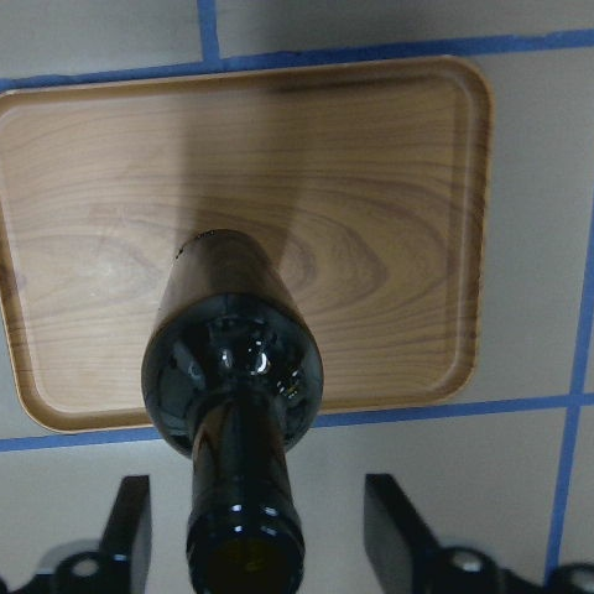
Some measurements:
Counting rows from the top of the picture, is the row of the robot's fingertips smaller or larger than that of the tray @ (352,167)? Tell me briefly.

The row number is larger for the robot's fingertips.

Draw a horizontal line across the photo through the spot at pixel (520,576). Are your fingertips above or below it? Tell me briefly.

The fingertips appear above the spot at pixel (520,576) in the photo.

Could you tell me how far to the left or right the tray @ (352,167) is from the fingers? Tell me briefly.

Should be 7.4 cm to the right.

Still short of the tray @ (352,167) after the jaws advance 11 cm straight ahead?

Yes.

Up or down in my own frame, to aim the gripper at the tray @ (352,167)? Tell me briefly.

Shift up.

